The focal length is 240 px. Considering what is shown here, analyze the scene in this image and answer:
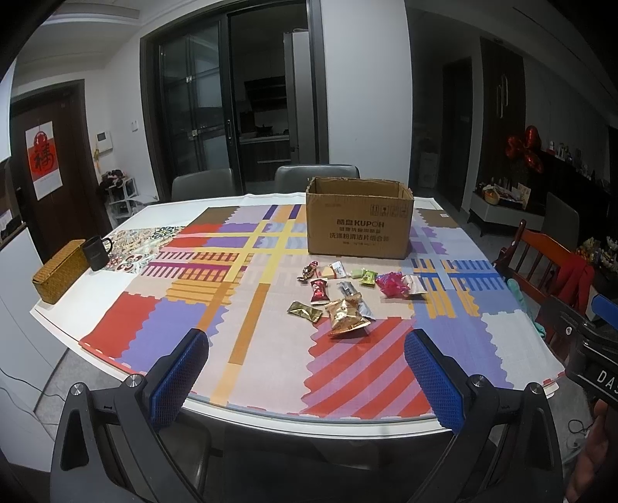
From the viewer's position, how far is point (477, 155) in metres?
1.976

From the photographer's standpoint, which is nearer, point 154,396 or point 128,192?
point 154,396

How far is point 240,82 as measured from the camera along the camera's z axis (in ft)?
9.380

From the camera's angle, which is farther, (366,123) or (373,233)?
(366,123)

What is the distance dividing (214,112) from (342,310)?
1905 millimetres

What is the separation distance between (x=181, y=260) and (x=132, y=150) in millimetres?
1959

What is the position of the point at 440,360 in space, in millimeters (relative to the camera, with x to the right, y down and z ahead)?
(54, 39, 80)

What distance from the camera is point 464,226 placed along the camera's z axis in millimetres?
2247

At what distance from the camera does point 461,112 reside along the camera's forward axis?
7.045ft

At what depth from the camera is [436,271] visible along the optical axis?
0.486 m

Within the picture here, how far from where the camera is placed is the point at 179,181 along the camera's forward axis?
42.55 inches

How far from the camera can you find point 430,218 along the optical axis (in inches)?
28.53

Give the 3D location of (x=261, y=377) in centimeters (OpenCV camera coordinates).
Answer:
(-6.4, 16.4, 31.0)

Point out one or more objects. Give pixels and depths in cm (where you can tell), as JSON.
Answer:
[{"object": "woven basket", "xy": [60, 269]}, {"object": "gold packet", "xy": [346, 318], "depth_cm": 35.5}, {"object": "dark mug", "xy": [95, 252]}, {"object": "colourful patterned cloth", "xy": [240, 294], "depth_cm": 46.2}, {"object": "open cardboard box", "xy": [359, 223], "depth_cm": 49.5}]

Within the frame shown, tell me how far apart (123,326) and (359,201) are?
22.42 inches

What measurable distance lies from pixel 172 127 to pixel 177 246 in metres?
1.676

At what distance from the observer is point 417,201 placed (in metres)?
0.873

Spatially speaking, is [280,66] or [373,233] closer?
[373,233]
